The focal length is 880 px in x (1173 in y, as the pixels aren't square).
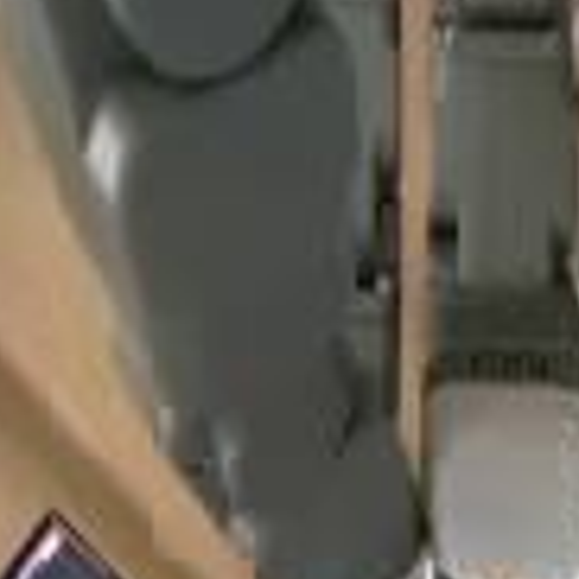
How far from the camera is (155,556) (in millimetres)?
2548

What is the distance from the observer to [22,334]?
2626 millimetres

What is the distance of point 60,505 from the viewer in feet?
8.397

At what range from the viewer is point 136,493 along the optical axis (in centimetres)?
253.3

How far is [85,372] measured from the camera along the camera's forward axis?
260.5cm
